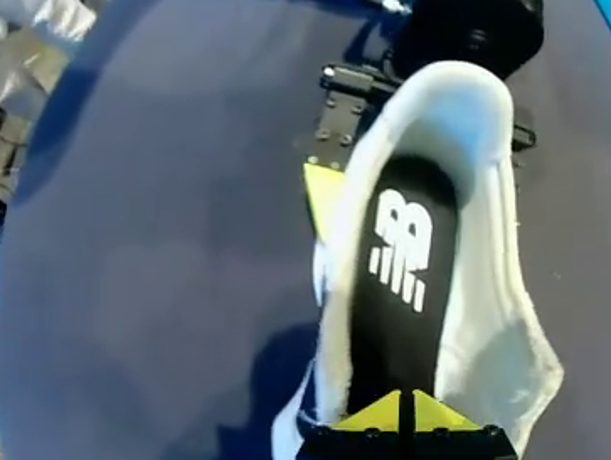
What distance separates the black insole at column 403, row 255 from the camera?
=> Roughly 169 millimeters from the viewpoint.
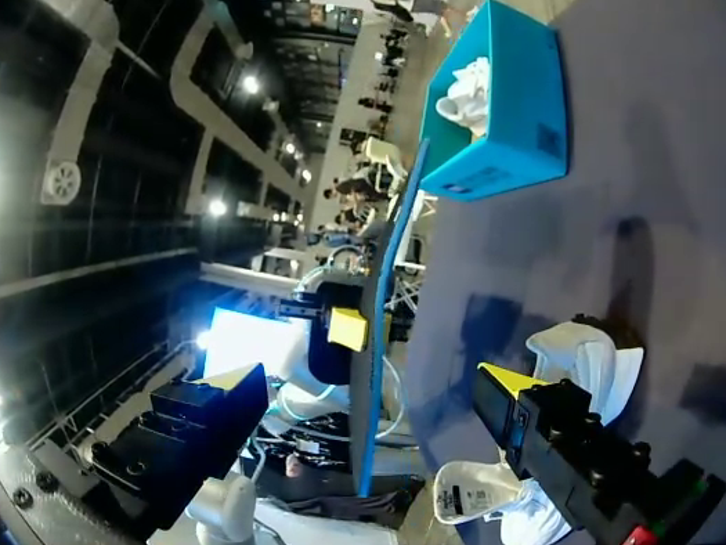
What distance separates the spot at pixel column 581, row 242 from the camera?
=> Roughly 289 millimeters from the viewpoint.
